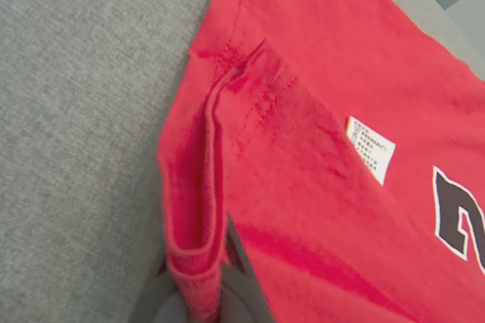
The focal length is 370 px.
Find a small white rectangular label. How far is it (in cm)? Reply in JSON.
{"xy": [375, 148], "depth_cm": 16.9}
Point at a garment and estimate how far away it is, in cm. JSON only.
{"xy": [432, 241], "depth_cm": 16.8}
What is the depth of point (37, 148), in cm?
10.2
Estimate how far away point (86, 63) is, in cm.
11.4
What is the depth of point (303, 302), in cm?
11.9
